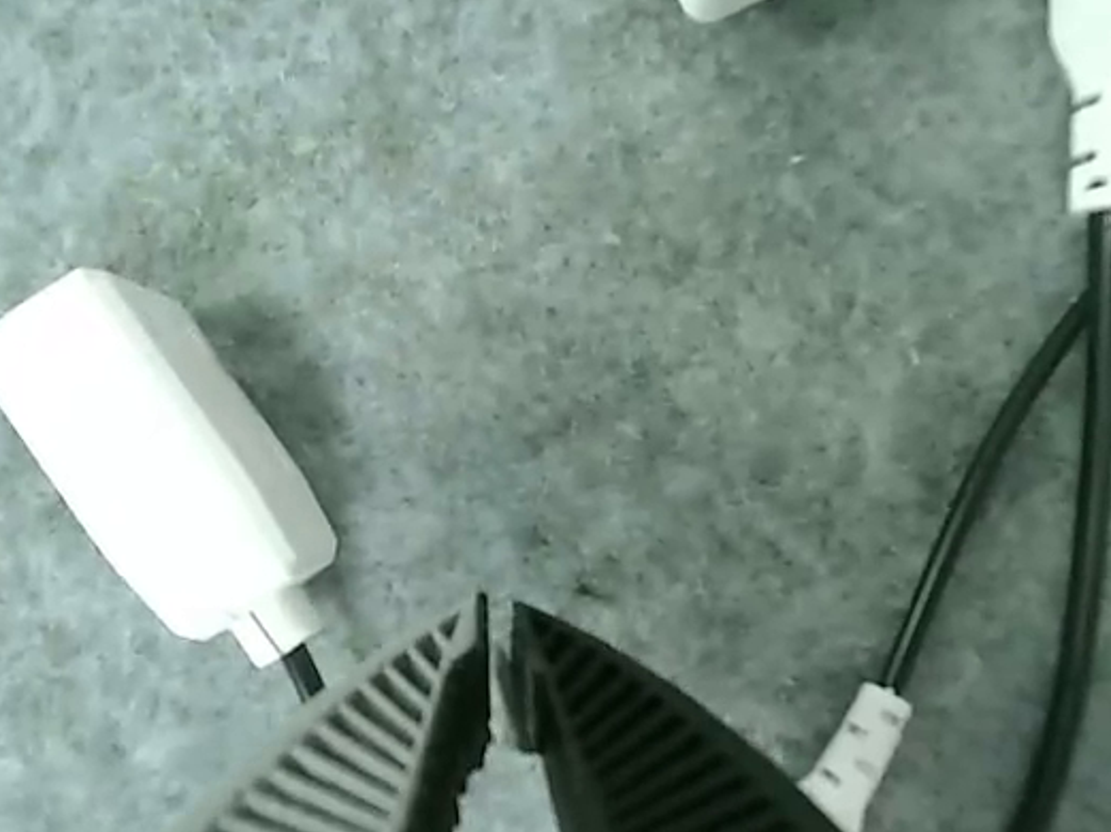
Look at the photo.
The real-world length of the outlet socket at (150, 459) comes to approximately 57 millimeters.
The span of the outlet socket at (150, 459) from edge to edge is 29 millimeters.
